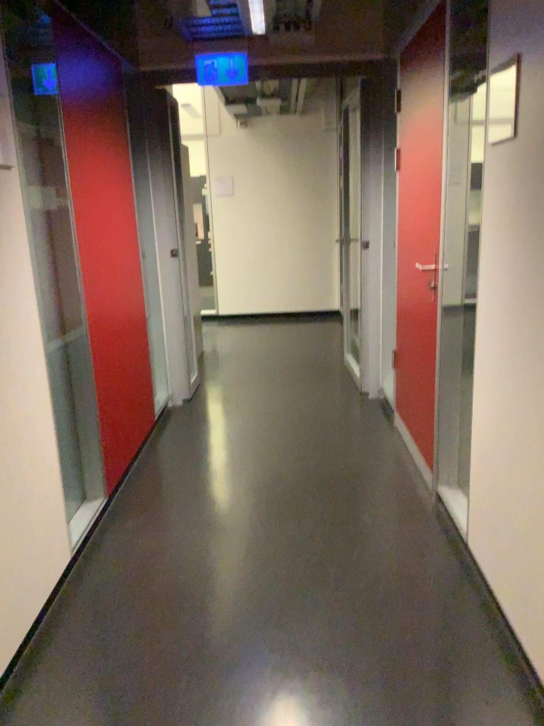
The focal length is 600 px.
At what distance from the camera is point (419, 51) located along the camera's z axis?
2645mm

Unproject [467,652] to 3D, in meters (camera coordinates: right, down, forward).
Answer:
(0.60, 0.91, 1.84)

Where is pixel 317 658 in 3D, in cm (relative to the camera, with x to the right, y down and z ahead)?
(14, 92, 184)

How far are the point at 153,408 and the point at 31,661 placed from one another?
2.19 metres

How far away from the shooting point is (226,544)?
8.09 ft

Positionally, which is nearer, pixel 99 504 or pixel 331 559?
pixel 331 559

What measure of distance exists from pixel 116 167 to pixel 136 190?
32.2 inches

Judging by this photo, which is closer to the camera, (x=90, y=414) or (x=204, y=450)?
(x=90, y=414)

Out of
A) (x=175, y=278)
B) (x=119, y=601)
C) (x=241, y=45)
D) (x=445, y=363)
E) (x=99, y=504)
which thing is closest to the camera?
(x=119, y=601)

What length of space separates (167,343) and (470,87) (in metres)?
2.66

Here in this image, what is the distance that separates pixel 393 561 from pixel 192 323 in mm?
3061

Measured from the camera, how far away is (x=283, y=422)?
12.7ft

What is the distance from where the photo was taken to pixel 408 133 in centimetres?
291

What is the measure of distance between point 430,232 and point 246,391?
211 cm

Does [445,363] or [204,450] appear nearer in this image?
[445,363]

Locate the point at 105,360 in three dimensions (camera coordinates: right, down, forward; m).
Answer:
(-0.78, 0.02, 2.84)

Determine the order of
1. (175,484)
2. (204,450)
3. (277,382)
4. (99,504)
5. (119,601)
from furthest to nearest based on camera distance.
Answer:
(277,382) > (204,450) > (175,484) > (99,504) > (119,601)

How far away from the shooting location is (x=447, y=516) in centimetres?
260

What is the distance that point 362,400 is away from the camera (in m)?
4.21

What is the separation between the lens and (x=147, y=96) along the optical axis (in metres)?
3.82

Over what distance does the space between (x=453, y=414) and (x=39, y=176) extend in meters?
1.92

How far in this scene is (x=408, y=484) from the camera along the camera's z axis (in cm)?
292

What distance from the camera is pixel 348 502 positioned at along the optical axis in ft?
9.14
